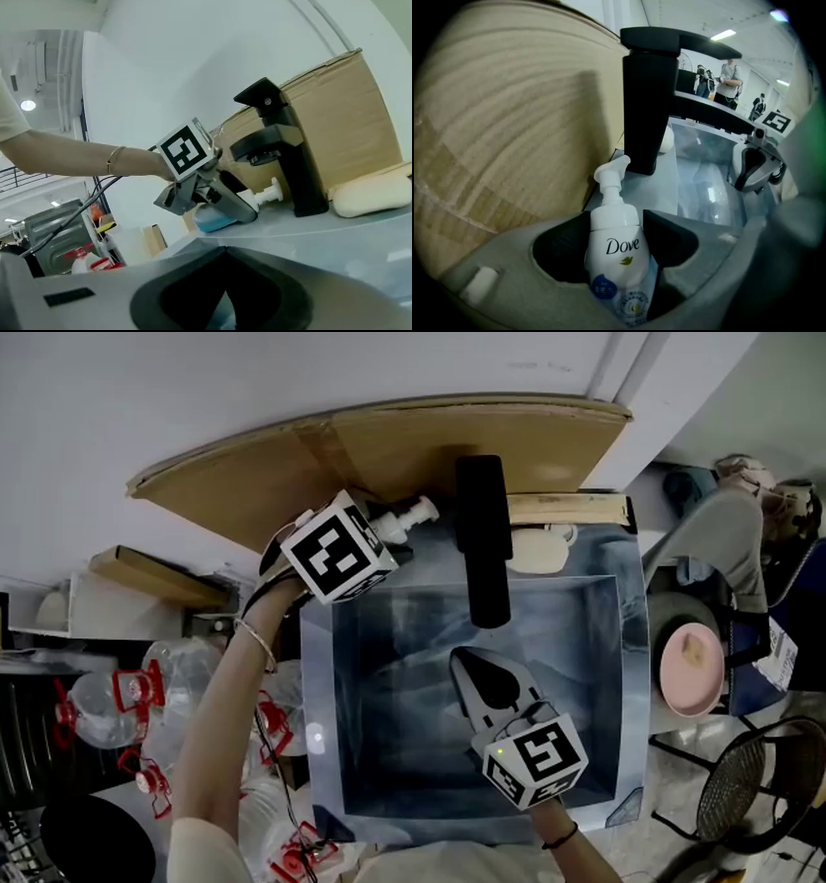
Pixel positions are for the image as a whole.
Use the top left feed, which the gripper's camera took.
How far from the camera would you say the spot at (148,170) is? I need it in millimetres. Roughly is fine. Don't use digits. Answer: Two hundred fifty-five millimetres.
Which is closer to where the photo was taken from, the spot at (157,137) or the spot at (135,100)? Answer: The spot at (157,137).
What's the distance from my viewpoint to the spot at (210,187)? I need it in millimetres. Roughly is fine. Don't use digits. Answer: Two hundred twenty-two millimetres.
